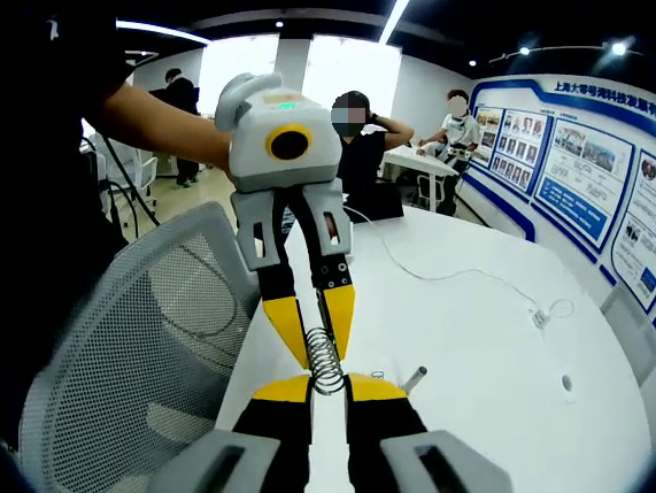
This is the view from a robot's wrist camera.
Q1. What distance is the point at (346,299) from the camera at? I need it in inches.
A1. 6.1 inches.

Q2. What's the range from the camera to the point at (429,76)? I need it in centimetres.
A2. 342.7 centimetres.

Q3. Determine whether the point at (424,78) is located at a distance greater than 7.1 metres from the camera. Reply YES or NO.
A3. NO.

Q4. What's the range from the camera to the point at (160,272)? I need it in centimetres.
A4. 23.0 centimetres.

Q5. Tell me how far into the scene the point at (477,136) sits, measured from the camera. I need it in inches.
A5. 79.9 inches.

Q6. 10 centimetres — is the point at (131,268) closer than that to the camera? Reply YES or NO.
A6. NO.

